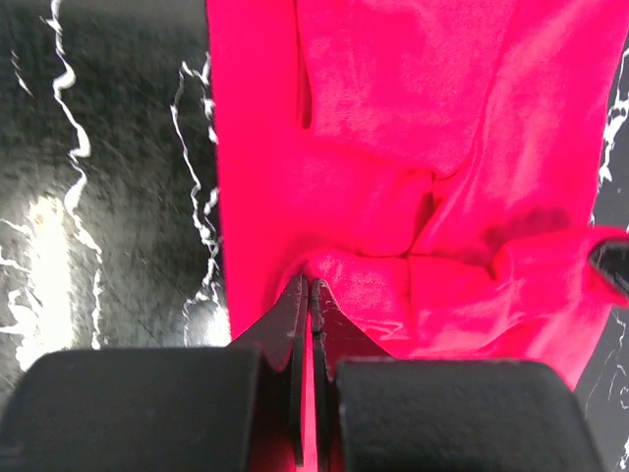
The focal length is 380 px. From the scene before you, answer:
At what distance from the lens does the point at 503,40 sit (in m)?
0.17

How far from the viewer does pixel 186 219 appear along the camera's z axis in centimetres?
15.7

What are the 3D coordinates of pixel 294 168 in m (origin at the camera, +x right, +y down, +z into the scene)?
(-0.009, -0.029, 0.158)

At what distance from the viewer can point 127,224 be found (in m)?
0.15

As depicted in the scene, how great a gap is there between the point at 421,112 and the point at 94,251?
0.469 ft

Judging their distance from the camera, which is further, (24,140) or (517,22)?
(517,22)

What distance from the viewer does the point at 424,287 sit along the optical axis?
167 mm

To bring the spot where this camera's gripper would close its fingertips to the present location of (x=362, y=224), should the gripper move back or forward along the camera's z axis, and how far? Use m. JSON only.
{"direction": "forward", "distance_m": 0.020}

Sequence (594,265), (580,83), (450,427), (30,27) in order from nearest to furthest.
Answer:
(450,427) → (30,27) → (594,265) → (580,83)

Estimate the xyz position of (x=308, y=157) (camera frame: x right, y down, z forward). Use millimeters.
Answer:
(-3, -34, 159)

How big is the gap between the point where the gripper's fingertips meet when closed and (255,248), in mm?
31

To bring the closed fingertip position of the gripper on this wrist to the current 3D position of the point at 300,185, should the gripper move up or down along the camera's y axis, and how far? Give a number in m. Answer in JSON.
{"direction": "up", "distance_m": 0.042}

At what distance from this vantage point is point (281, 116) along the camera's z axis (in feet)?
0.50

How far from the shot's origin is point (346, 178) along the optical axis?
165 millimetres

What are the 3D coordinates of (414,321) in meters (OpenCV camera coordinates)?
(0.042, 0.035, 0.163)

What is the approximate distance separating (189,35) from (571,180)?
0.20 meters

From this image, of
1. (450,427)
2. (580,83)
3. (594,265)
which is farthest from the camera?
(580,83)

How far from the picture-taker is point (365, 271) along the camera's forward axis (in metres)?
0.16

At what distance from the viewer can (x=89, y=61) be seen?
0.439 ft

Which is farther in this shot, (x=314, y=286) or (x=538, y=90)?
(x=538, y=90)

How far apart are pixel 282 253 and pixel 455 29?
0.12 meters

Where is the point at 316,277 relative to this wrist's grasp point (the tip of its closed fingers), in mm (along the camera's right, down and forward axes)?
(2, -4, 4)

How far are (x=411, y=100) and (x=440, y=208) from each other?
50 millimetres

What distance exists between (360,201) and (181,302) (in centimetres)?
8.9

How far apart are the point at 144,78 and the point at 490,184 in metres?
0.16

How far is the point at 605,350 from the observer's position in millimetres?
273

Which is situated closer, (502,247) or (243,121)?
(243,121)
